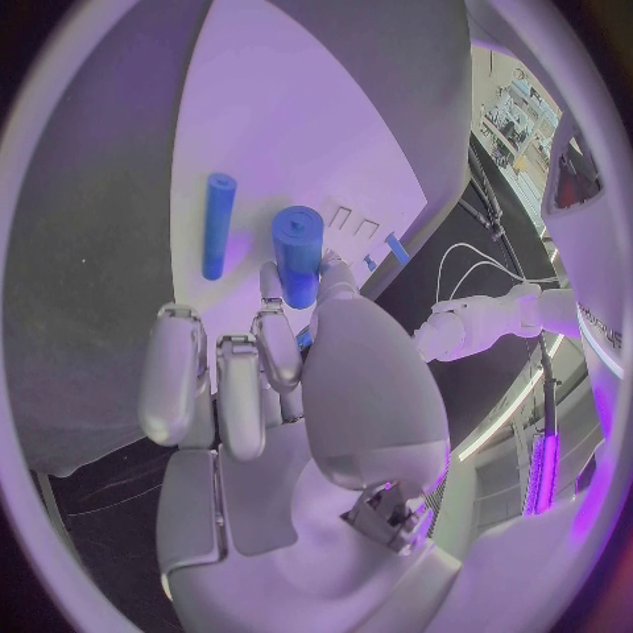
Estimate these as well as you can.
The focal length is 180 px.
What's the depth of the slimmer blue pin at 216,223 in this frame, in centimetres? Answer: Its depth is about 7.6cm.
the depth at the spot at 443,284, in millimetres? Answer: It's about 626mm away.
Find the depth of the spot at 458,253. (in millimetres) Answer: The camera is 564mm from the spot at 458,253.
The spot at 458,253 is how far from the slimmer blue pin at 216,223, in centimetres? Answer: It comes to 83.3cm.
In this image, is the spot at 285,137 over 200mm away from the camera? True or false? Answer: False
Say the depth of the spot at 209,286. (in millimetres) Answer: The depth is 121mm.
